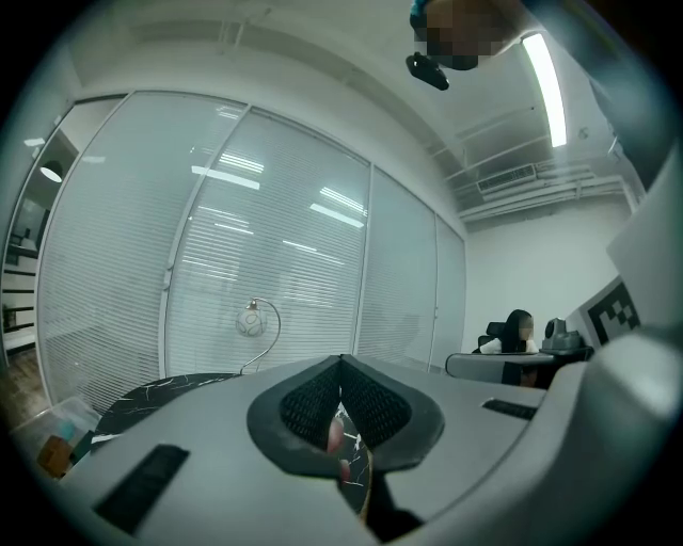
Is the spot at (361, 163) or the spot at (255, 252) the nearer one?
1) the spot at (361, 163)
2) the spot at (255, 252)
2)
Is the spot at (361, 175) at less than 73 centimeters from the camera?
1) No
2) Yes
1)
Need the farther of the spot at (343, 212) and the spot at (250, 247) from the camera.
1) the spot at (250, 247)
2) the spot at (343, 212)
2)
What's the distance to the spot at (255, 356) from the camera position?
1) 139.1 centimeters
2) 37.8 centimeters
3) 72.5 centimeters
3)
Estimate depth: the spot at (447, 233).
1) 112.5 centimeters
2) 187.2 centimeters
2)
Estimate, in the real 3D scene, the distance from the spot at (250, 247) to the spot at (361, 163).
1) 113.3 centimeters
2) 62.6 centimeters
1)
